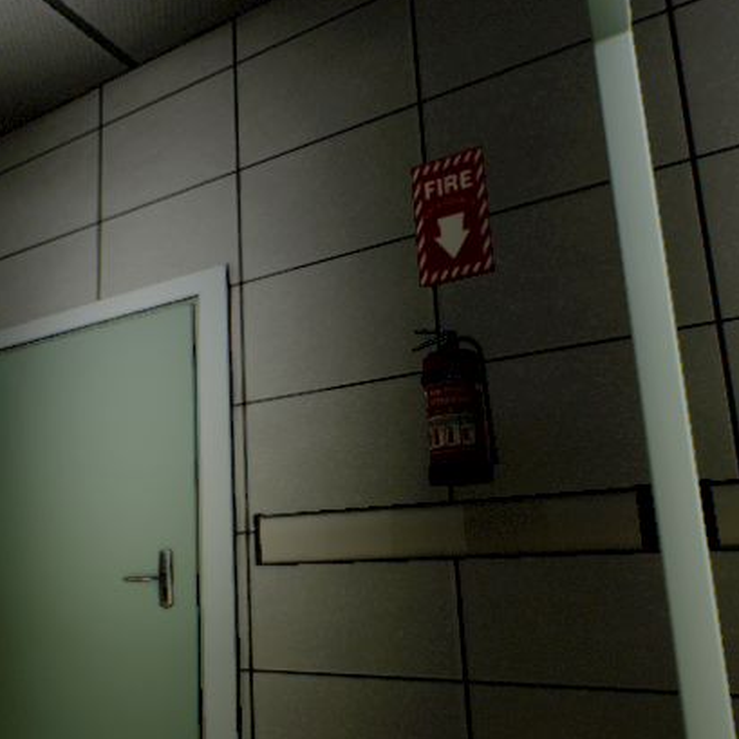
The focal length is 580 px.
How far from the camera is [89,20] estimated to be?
265 cm

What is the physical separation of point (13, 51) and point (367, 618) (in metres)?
2.87

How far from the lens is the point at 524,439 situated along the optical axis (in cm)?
174

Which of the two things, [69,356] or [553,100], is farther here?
[69,356]

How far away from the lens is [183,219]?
2605 mm

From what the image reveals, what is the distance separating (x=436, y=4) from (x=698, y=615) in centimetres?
218

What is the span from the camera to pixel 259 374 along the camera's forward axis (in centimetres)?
226

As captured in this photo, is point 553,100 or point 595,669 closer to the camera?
point 595,669

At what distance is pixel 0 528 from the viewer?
2.78 meters

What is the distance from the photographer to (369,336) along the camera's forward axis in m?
2.06

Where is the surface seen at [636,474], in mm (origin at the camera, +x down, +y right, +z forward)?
(298, 757, 1570)

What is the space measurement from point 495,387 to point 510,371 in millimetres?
68

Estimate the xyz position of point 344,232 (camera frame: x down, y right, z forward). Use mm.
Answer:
(-497, -87, 2197)

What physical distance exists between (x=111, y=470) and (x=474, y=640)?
1.68 metres

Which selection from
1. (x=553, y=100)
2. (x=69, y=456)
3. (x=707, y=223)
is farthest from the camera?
(x=69, y=456)

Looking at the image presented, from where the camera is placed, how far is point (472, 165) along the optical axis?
200cm

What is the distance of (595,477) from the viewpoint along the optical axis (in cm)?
162

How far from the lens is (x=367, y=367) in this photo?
2042mm

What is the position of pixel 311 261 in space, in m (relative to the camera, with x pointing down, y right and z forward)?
(-0.40, -0.21, 2.24)

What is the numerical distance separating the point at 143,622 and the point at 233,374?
105 cm

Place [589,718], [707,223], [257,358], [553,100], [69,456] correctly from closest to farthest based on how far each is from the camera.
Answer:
[589,718] → [707,223] → [553,100] → [257,358] → [69,456]

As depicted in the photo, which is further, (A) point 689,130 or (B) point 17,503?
(B) point 17,503

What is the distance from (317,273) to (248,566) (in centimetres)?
112
